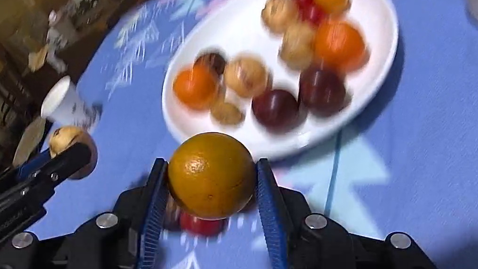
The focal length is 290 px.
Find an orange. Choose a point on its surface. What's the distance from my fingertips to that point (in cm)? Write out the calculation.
Where the fingertips would meet: at (215, 173), depth ≈ 12.9 cm
Orange: at (211, 175), depth ≈ 10.8 cm
Ahead = object depth - fingertip depth = 10.8 - 12.9 = -2.1 cm
Right of the fingertips ≈ -0.2 cm
Down from the fingertips ≈ -0.5 cm
Total distance = √(ahead² + right² + down²) = √((-2.1)² + (-0.2)² + (-0.5)²) = 2.2 cm
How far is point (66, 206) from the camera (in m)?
0.357
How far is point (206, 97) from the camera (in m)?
0.291
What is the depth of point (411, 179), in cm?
15.9
